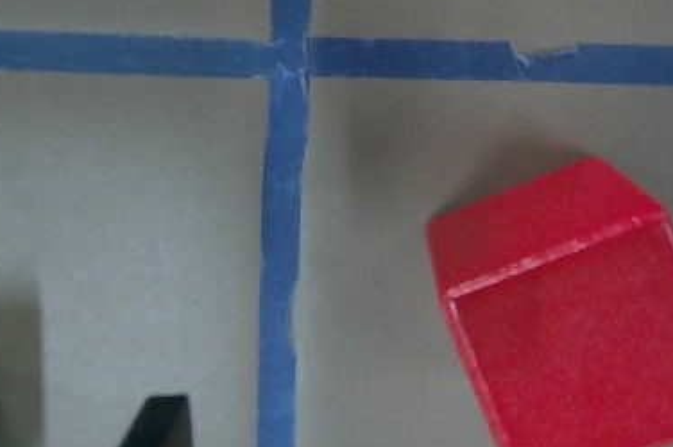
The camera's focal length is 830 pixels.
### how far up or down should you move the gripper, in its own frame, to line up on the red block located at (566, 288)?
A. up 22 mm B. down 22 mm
A. up 22 mm

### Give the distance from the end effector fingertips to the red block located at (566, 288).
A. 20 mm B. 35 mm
B. 35 mm

